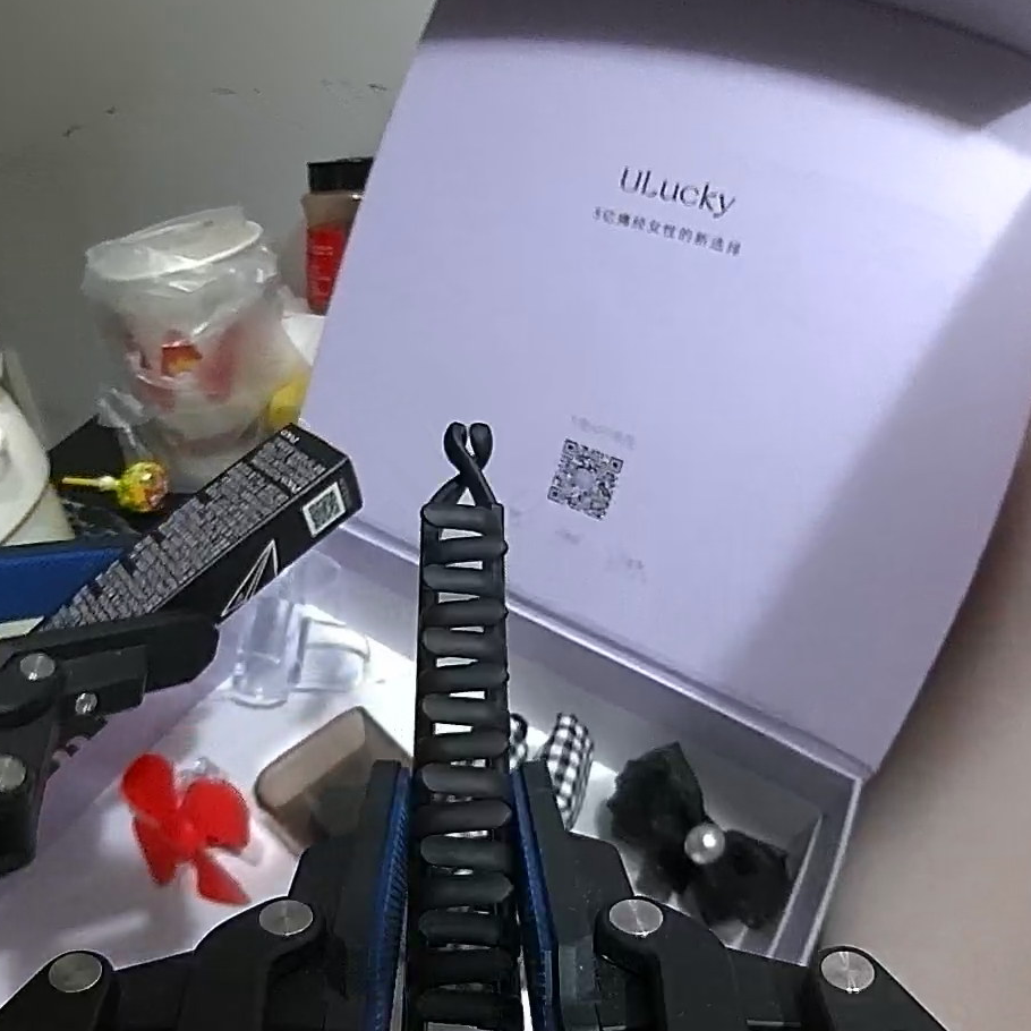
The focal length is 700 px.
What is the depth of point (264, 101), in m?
0.396
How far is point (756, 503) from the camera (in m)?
0.175
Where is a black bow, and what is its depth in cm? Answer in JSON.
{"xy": [701, 834], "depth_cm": 18.0}
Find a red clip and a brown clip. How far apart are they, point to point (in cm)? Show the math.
Red clip: at (192, 834), depth ≈ 19.5 cm
Brown clip: at (327, 777), depth ≈ 19.8 cm
Gap across the image ≈ 4.8 cm
Depth gap = 19.8 − 19.5 = 0.3 cm
Total distance = √(gap across the image² + depth gap²) = √(4.8² + 0.3²) = 4.8 cm
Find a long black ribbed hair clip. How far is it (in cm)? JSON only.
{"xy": [466, 732], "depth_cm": 11.1}
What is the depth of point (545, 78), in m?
0.179
